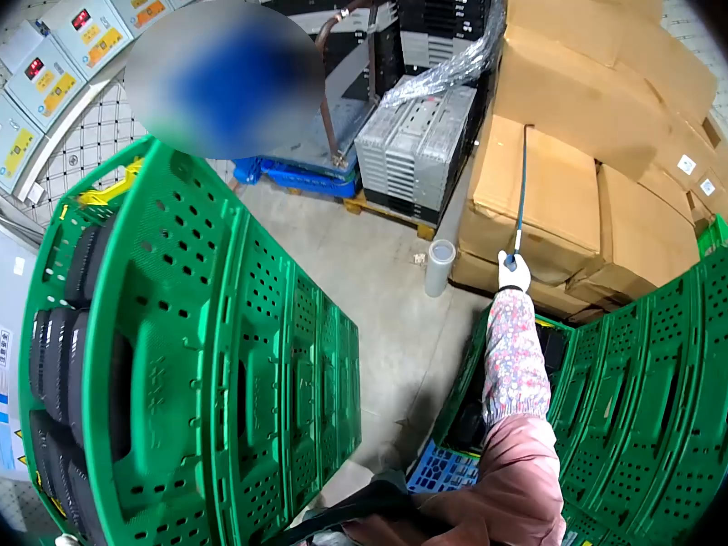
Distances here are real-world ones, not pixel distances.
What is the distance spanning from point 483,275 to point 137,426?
41.72 inches

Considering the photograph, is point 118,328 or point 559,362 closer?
point 118,328

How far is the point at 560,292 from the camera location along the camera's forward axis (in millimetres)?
941

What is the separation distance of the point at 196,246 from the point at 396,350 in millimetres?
1242

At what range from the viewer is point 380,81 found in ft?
3.708

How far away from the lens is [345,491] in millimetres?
1048

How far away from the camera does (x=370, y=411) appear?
127.0 centimetres

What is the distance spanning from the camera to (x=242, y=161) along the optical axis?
191.3 centimetres

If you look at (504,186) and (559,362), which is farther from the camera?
(559,362)

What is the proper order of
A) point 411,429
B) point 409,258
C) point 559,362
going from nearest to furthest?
point 559,362, point 411,429, point 409,258

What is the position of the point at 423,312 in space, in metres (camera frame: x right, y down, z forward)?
(0.318, 0.214, 1.474)

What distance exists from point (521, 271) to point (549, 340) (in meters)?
0.677

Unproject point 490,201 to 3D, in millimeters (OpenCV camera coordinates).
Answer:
(358, -199, 718)

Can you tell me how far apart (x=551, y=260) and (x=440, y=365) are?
0.796m

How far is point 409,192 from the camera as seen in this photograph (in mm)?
1253

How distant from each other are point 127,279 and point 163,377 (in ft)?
0.351

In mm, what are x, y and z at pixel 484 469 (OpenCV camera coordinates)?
(146, 234, 251)

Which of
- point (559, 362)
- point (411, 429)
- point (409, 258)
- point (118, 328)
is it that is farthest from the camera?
point (409, 258)

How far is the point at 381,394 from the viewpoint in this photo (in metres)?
1.301

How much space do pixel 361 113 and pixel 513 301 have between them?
1168mm

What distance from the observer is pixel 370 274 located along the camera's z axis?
158.6cm

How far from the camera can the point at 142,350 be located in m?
0.200
